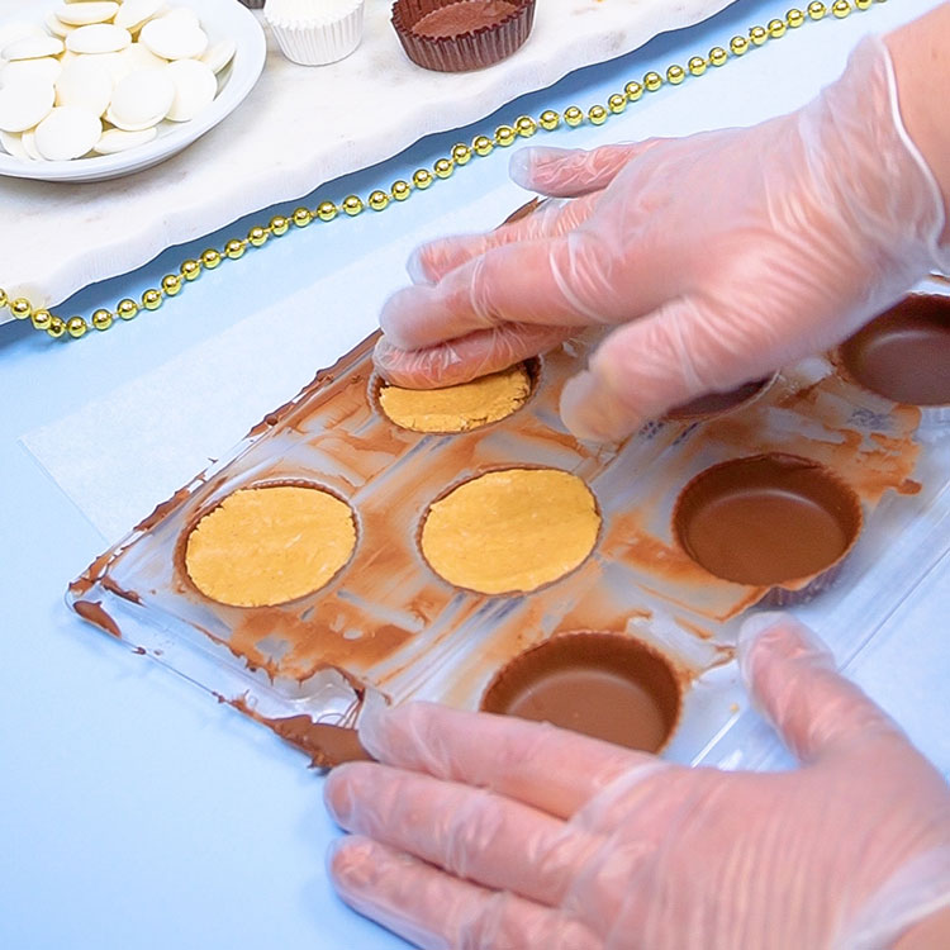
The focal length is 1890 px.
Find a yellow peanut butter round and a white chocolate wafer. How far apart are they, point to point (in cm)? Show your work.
Yellow peanut butter round: at (511, 530), depth ≈ 48.8 cm
White chocolate wafer: at (67, 133), depth ≈ 59.7 cm
Offset in the image plane ≈ 18.4 cm
Depth offset = 59.7 - 48.8 = 10.9 cm
Distance = sqrt(offset in the image plane^2 + depth offset^2) = sqrt(18.4^2 + 10.9^2) = 21.4 cm
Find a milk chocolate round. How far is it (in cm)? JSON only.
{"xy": [593, 688], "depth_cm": 46.1}
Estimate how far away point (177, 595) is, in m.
0.486
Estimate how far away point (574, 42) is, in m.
0.654
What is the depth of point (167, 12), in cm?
64.6
